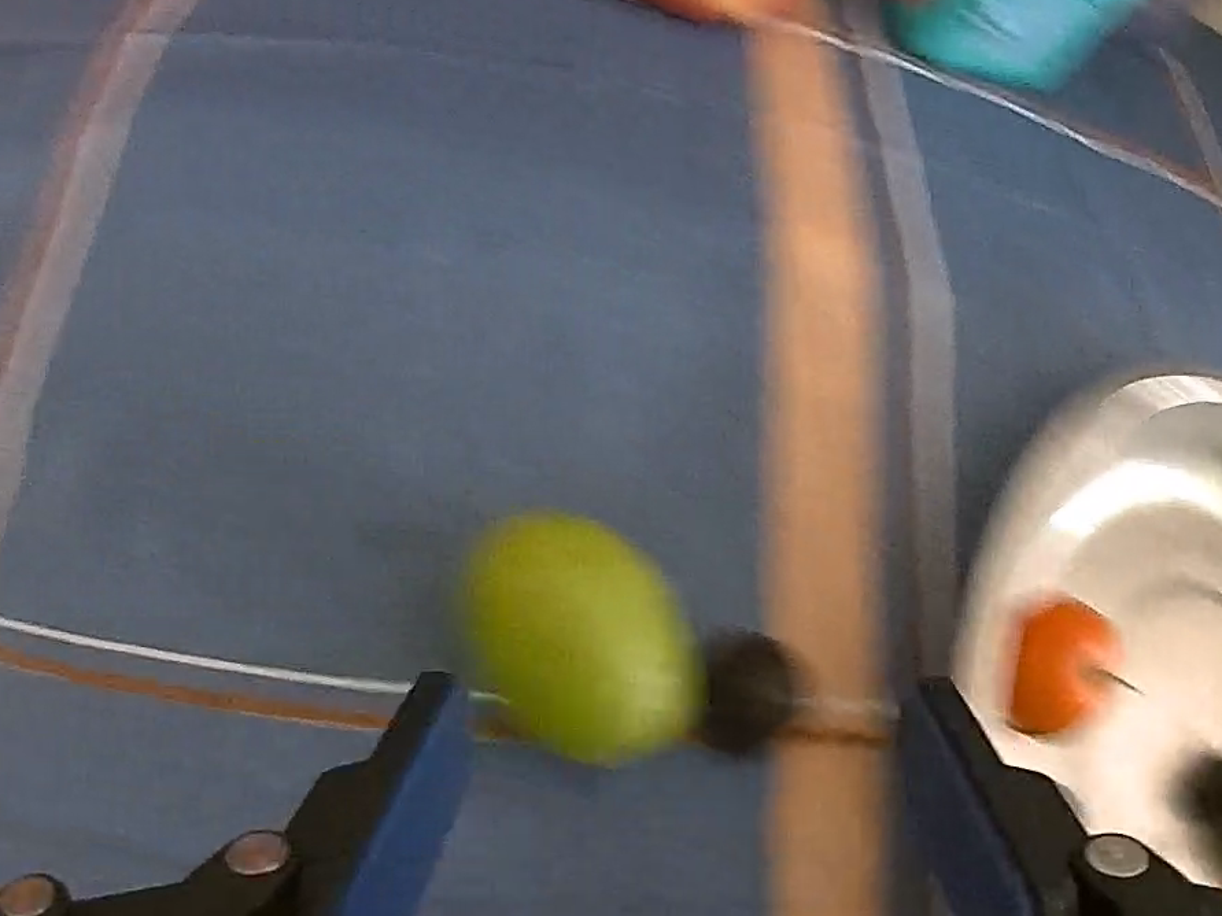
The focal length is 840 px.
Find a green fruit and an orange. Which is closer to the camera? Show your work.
Green fruit: pixel (575, 628), depth ≈ 15.1 cm
Orange: pixel (1070, 647), depth ≈ 18.3 cm
Compare the depths: 15.1 < 18.3
Closer to the camera: green fruit
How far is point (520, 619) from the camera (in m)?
0.151
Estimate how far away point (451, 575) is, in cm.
17.9
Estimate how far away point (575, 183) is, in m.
0.218
